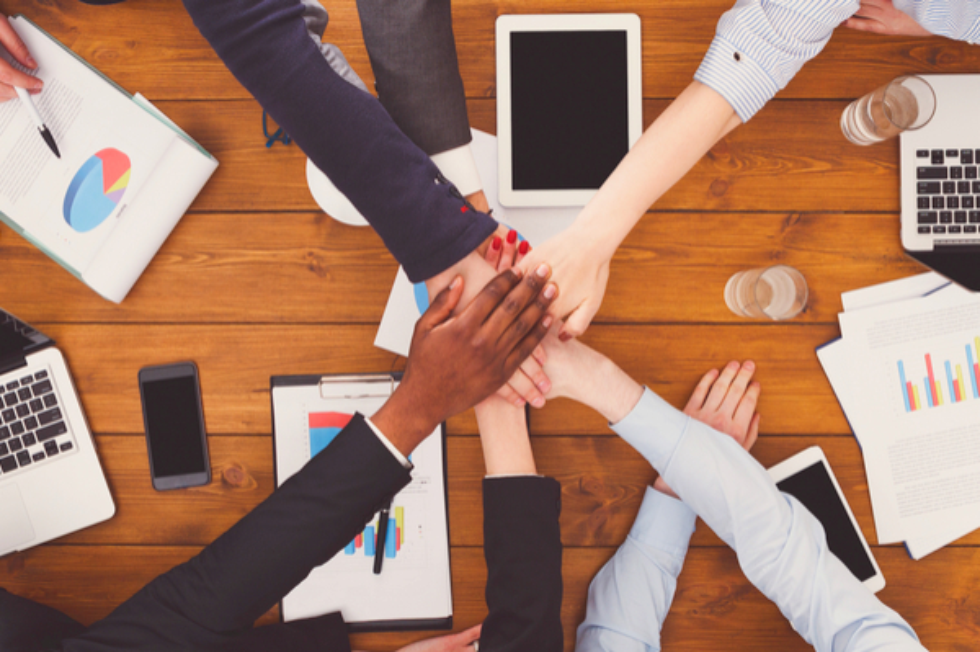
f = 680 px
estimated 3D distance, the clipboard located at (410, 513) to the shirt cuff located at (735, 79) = 63 centimetres
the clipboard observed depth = 86 centimetres
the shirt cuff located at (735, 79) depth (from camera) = 74 centimetres
